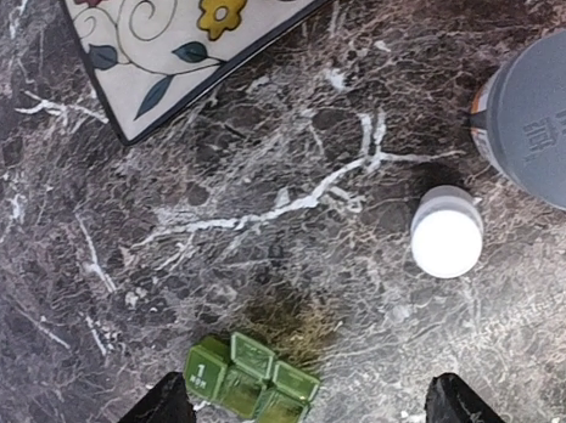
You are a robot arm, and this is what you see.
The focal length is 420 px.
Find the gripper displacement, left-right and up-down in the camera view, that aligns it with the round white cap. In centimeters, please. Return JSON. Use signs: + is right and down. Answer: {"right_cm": 5.3, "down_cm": -0.1}
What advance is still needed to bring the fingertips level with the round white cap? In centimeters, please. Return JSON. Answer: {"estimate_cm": 7.3}
